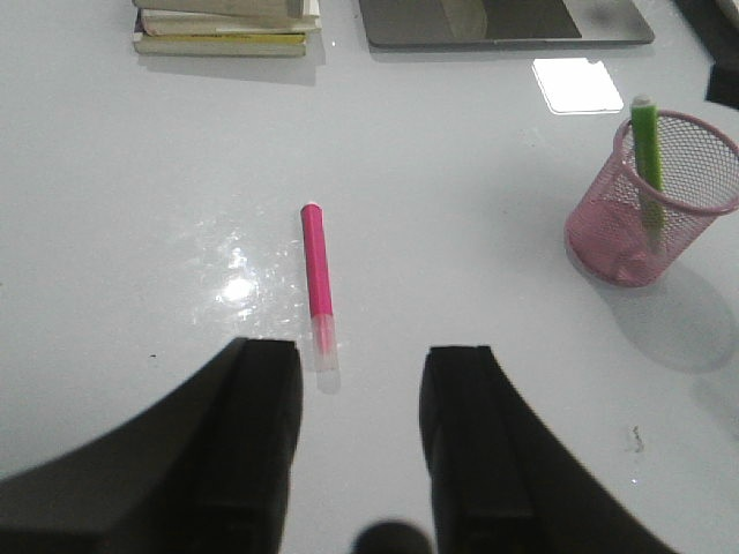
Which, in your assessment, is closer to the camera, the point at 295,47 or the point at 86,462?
the point at 86,462

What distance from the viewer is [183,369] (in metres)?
0.361

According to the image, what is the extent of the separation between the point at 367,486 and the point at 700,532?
7.86 inches

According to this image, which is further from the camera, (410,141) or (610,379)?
(410,141)

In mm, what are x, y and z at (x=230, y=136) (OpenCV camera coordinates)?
(-117, -96, 476)

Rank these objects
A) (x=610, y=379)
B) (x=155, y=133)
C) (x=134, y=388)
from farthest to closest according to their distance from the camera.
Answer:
(x=155, y=133) > (x=610, y=379) > (x=134, y=388)

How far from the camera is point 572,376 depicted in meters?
0.385

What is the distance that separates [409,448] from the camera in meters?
0.348

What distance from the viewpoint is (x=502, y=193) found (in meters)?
0.470

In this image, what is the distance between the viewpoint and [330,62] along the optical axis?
0.539 metres

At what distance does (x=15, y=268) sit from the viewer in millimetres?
389

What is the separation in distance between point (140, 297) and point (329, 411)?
0.151 metres

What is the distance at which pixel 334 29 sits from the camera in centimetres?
56.7

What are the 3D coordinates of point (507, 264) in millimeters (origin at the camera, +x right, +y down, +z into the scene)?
(104, 10, 431)

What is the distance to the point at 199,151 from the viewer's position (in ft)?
1.519

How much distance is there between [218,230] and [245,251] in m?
0.027

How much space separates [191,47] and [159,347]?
290 millimetres

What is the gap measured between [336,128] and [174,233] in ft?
0.544

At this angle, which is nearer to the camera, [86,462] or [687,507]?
[86,462]

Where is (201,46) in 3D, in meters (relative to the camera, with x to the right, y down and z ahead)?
(-0.153, -0.186, 0.518)

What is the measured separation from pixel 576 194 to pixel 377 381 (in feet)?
0.787

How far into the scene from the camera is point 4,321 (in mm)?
367

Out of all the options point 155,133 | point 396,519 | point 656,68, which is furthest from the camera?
point 656,68
